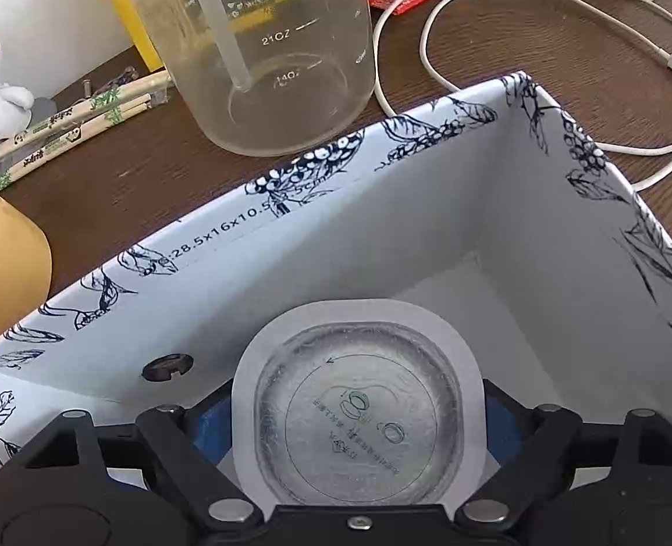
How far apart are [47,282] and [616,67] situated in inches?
11.70

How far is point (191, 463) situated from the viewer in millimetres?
74

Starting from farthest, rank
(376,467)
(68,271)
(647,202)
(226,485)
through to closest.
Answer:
(68,271) → (647,202) → (376,467) → (226,485)

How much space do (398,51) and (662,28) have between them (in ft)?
0.565

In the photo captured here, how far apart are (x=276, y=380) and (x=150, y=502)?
0.062 metres

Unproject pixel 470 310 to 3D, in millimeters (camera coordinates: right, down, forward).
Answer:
(46, 13, 144)

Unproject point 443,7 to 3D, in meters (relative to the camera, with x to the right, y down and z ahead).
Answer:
(0.055, -0.145, 0.198)

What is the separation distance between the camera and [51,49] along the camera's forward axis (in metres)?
0.242

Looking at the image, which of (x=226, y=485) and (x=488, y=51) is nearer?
(x=226, y=485)

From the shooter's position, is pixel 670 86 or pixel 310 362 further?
pixel 670 86

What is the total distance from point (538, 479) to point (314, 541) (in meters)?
0.040

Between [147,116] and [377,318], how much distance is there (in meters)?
0.167

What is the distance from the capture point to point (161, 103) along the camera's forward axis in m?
0.204

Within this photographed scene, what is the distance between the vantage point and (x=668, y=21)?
0.580 ft

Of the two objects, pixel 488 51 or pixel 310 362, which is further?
pixel 488 51

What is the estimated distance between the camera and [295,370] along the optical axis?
120 millimetres

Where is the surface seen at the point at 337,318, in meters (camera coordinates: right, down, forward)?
(0.000, 0.013, 0.121)

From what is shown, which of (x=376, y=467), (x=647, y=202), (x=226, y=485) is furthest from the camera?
(x=647, y=202)

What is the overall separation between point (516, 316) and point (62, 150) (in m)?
0.245

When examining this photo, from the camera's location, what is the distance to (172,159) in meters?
0.186

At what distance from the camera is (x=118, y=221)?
17.8cm

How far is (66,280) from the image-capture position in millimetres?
172

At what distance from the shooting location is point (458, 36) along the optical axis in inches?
7.37
